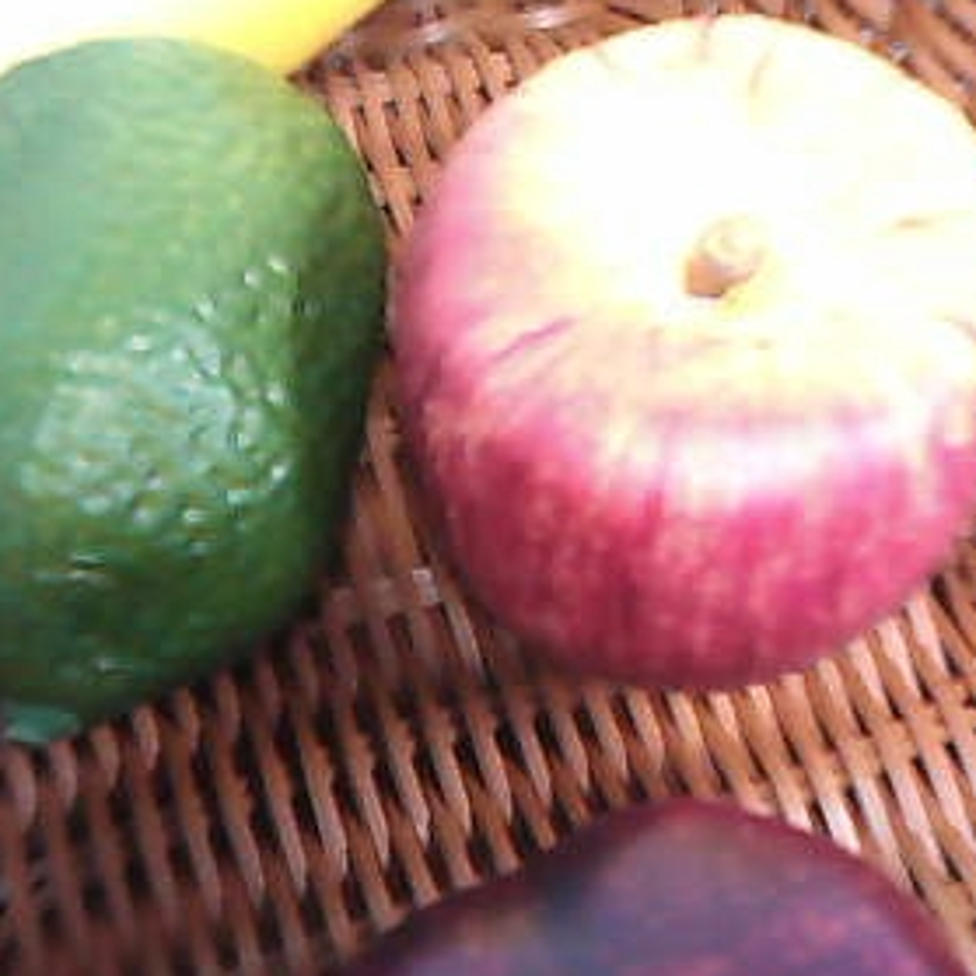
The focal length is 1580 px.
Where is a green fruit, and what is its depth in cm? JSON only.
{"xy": [103, 372], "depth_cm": 16.4}
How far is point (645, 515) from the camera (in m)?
0.15
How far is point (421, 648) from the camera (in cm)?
21.0
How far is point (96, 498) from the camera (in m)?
0.17
